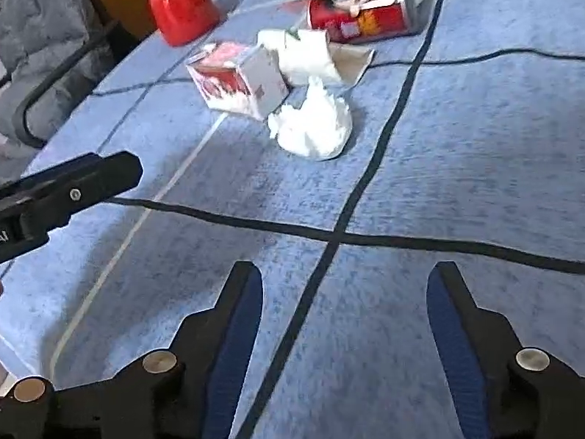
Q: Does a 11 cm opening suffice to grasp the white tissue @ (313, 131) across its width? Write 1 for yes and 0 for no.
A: 1
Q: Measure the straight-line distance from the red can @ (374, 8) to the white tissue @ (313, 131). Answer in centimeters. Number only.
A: 14
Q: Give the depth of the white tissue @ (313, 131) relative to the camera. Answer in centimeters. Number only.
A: 28
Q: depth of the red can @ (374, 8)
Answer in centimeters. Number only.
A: 35
